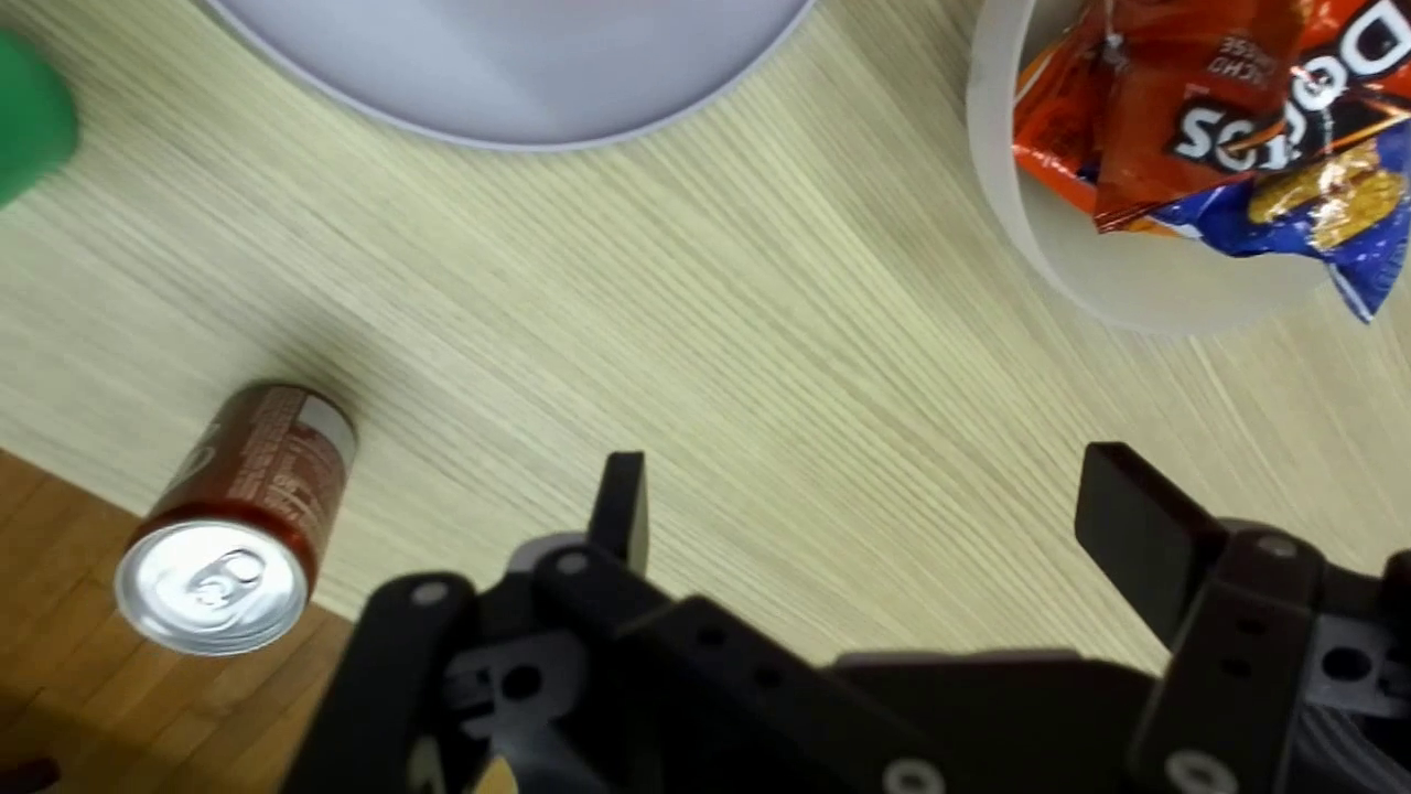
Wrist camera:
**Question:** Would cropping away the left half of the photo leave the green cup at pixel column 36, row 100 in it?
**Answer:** No.

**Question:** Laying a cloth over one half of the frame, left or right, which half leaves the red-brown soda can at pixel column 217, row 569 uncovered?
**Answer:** Right.

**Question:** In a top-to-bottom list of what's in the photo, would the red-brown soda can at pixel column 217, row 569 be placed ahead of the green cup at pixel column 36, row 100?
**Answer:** No.

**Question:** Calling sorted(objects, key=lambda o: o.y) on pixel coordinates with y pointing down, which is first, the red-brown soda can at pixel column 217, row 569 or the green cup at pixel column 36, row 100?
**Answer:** The green cup.

